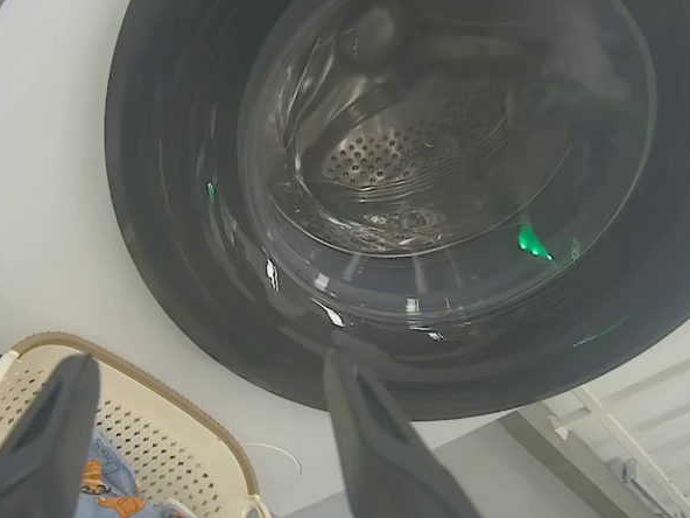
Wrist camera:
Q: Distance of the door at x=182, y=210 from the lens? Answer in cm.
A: It's 42 cm away.
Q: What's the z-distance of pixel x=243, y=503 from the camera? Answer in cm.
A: 56 cm or so.
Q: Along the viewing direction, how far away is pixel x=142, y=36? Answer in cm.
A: Roughly 34 cm.
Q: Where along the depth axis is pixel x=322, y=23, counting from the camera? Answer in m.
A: Pixel x=322, y=23 sits about 0.39 m away.
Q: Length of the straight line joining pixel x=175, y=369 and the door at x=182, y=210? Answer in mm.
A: I get 212 mm.
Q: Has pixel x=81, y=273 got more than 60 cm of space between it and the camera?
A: No.
